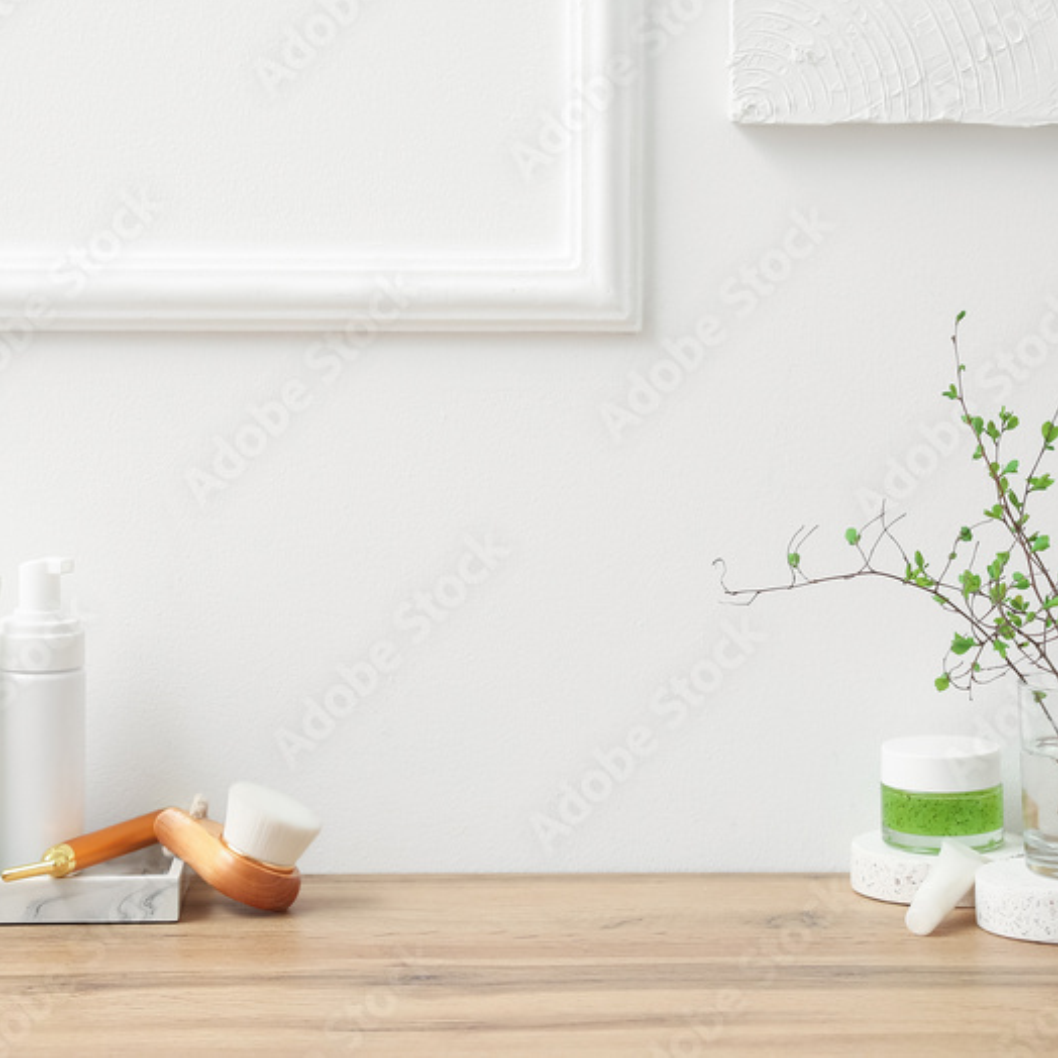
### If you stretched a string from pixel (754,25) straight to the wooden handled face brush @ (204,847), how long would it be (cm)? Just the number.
50

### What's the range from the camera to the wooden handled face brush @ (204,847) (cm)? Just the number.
111

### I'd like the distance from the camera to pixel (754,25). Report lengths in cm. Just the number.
120

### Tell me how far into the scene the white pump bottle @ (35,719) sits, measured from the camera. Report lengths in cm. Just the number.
112

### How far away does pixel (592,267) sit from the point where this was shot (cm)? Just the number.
120

